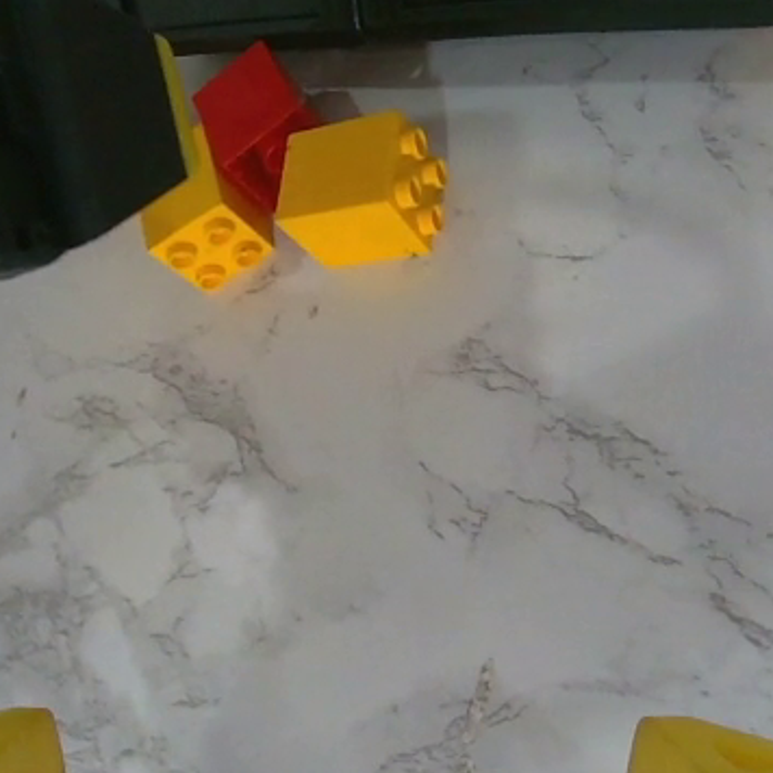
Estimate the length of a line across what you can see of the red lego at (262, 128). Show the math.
True size ≈ 3.5 cm
Endpoints: (217, 164), (303, 98)
Size in pixels = √((303 − 217)² + (164 − 98)²) = 108 px
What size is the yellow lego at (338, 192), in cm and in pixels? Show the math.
True size ≈ 5.1 cm
Endpoints: (280, 200), (446, 178)
Size in pixels = √((446 − 280)² + (200 − 178)²) = 167 px
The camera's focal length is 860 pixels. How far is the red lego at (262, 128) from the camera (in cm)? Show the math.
Depth = focal length × true size / size in pixels = 860 × 3.5 / 108 = 27.9 cm
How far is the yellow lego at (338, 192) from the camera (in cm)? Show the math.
Depth = focal length × true size / size in pixels = 860 × 5.1 / 167 = 26.3 cm
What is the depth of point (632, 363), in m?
0.22
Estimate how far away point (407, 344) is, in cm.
26.0
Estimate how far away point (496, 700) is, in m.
0.21
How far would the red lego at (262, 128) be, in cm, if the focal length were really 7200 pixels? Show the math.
Depth = focal length × true size / size in pixels = 7200 × 3.5 / 108 = 233.3 cm
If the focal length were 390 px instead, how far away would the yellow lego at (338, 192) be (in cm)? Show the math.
Depth = focal length × true size / size in pixels = 390 × 5.1 / 167 = 11.9 cm
